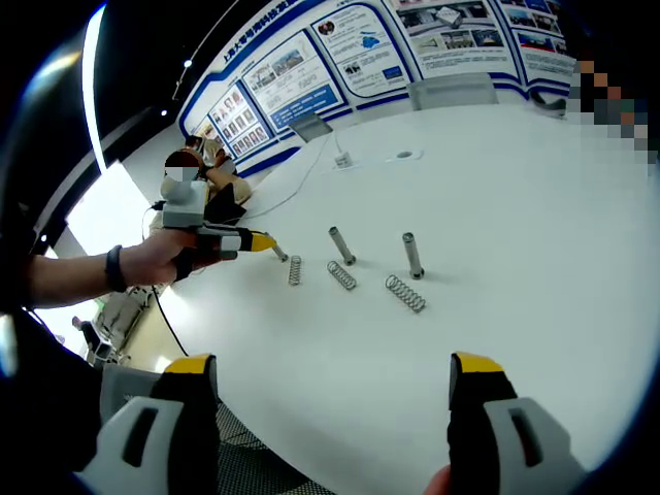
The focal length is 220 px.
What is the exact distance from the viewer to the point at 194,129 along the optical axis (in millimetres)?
3056

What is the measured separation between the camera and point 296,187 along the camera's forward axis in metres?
0.62

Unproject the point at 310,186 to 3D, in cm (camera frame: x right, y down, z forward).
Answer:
(-6.4, -19.1, 57.2)

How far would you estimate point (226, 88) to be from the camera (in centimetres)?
214.3

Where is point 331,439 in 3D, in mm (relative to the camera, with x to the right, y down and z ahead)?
(-2, 161, 139)

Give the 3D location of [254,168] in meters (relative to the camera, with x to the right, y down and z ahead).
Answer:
(-1.364, -1.484, 3.307)

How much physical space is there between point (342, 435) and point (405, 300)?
14.4cm

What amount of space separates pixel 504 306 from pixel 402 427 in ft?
0.46

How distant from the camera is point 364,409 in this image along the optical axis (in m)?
0.15

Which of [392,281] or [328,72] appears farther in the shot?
[328,72]

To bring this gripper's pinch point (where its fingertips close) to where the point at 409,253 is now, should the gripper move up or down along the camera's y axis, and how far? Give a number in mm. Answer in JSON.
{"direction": "up", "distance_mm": 64}

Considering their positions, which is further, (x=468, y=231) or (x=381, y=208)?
(x=381, y=208)

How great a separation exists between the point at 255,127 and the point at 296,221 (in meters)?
3.00

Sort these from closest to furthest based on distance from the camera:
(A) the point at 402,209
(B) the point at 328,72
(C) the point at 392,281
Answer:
(C) the point at 392,281 < (A) the point at 402,209 < (B) the point at 328,72

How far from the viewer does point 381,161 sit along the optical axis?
1.625 ft

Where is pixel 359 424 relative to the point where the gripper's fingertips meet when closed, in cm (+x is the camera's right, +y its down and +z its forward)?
(1.7, 8.1, 1.7)

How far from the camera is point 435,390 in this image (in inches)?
5.41

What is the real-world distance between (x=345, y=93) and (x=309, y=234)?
2181mm

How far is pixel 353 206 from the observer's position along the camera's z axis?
39.4 cm

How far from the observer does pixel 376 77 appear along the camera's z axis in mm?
1534

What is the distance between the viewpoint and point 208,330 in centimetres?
32.3

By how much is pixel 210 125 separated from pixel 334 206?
3.91m

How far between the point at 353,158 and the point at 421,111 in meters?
0.53

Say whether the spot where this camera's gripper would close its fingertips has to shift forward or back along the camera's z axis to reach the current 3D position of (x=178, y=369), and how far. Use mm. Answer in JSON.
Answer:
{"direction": "back", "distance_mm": 57}

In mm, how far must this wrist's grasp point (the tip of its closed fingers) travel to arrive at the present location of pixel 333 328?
105

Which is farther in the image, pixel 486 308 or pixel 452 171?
pixel 452 171

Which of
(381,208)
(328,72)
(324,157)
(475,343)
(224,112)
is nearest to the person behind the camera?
(475,343)
